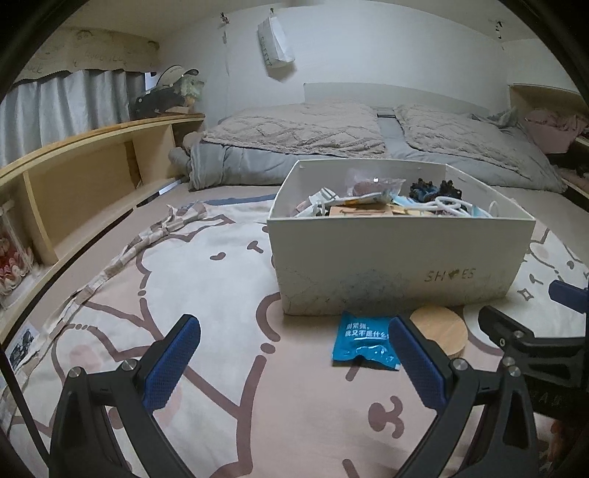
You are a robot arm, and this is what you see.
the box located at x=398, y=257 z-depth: 0.181m.
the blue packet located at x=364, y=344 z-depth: 0.177m.
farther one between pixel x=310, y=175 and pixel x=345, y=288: Pixel x=310, y=175.
